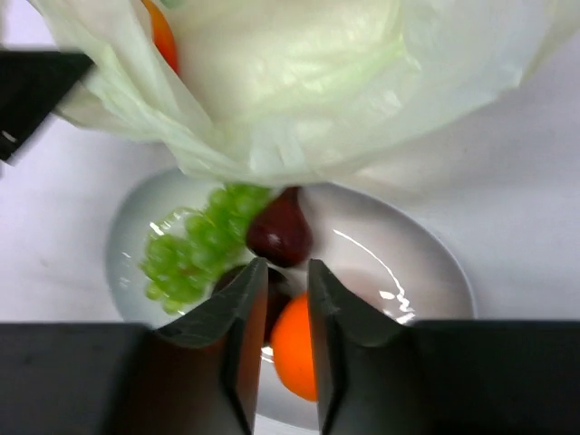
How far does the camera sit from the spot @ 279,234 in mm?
253
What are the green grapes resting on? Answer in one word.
Plate
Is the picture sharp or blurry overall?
Somewhat blurry
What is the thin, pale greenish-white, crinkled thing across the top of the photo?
A plastic bag
